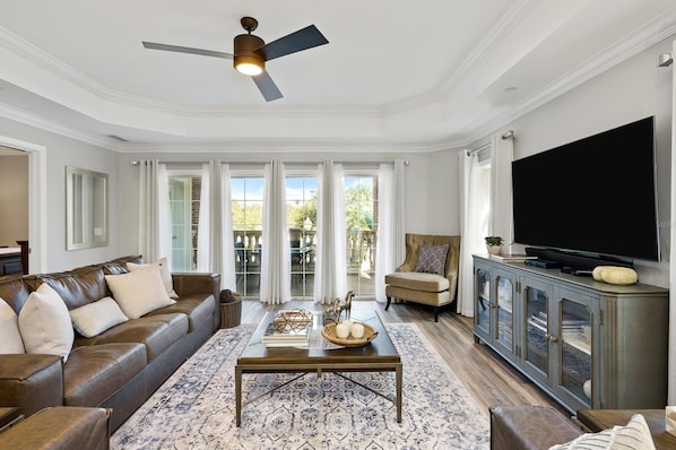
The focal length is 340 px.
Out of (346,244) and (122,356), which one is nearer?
(122,356)

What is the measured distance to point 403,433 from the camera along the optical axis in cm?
205

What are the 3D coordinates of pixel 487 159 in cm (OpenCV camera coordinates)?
(192, -83, 433)

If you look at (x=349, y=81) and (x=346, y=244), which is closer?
(x=349, y=81)

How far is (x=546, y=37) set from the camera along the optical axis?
2.24m

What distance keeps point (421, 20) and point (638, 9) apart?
1303 mm

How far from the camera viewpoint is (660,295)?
1933mm

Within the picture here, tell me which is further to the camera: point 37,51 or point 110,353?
point 37,51

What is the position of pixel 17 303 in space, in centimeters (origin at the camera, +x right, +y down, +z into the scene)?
(-211, 52, 219)

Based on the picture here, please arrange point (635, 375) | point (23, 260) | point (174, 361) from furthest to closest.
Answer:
1. point (23, 260)
2. point (174, 361)
3. point (635, 375)

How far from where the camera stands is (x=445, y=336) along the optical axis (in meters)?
3.83

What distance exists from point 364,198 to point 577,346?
3.61 m

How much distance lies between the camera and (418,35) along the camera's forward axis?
2786mm

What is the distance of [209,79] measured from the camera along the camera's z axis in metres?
3.63

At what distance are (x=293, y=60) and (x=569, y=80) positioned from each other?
94.8 inches

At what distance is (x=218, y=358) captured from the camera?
314cm

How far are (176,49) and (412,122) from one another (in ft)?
9.54

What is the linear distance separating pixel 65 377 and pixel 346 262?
3.95 m

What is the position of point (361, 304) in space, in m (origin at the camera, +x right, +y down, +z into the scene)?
(0.35, 1.21, 5.11)

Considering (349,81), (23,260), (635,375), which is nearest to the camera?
(635,375)

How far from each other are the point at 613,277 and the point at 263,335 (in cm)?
235

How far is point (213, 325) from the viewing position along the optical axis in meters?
3.81

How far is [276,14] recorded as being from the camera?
2.51 m
